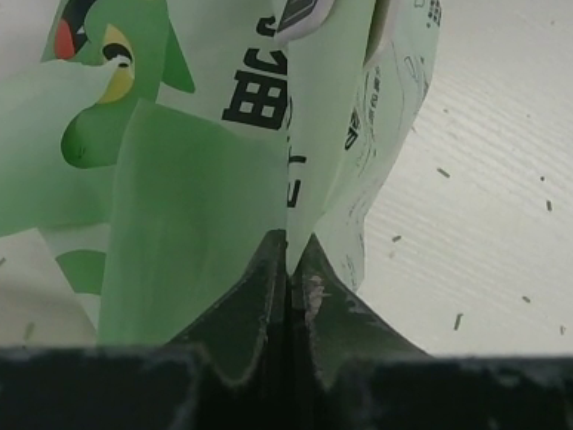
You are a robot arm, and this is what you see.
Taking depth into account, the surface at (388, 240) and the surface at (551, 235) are 94 mm apart.
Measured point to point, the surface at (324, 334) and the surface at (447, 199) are 255 mm apart.
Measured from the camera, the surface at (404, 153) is 318 mm away.
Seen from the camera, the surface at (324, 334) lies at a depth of 83 mm.
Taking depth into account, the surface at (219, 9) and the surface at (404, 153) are 170 mm apart.
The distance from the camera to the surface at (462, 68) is 313 mm.
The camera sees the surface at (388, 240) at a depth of 323 mm.
